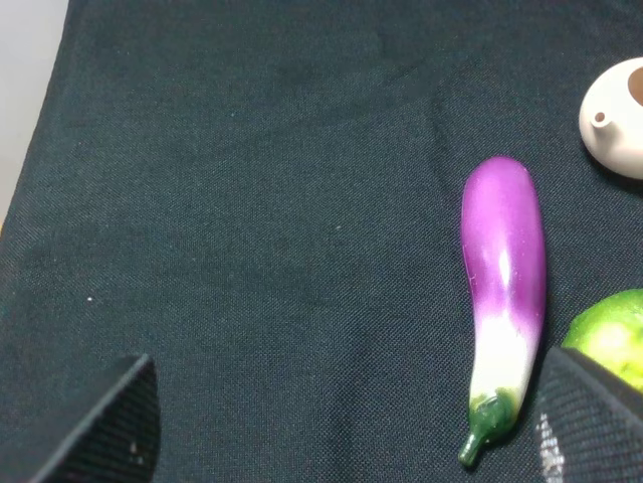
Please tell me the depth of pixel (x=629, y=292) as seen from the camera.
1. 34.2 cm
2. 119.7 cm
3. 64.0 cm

1

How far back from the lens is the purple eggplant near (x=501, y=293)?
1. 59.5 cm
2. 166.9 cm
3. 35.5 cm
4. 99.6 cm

3

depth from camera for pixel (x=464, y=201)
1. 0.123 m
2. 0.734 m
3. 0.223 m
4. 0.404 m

4

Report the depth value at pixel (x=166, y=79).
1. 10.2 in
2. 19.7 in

2

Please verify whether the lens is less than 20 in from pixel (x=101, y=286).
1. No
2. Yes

2

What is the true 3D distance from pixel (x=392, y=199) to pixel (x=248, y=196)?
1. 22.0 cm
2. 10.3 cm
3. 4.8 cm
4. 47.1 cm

2

